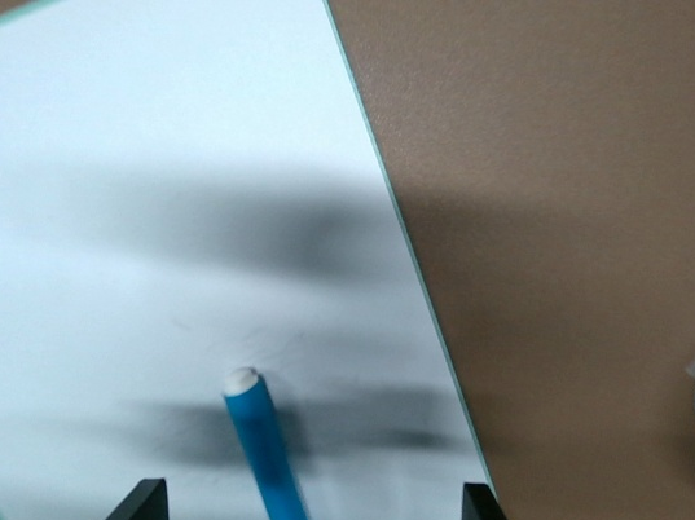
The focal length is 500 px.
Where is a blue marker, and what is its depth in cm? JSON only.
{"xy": [268, 477], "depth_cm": 21.0}
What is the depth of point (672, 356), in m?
0.22
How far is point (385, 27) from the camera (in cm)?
17.9
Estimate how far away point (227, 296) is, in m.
0.20
